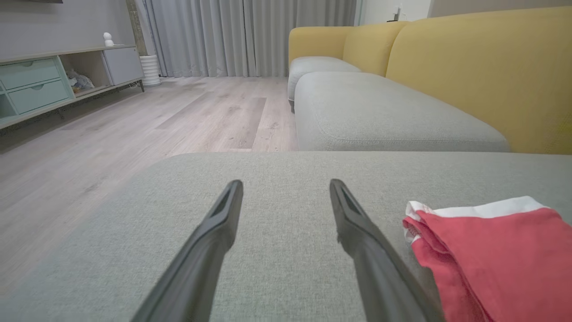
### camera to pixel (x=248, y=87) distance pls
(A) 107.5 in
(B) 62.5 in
(A)

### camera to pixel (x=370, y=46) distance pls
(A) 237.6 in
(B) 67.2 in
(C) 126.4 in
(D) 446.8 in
(B)

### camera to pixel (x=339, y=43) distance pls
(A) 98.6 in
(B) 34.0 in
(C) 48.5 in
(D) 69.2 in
(A)

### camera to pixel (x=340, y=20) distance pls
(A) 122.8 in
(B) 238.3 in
(A)

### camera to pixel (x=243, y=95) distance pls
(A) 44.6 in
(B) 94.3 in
(B)

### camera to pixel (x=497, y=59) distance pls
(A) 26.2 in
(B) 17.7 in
(A)

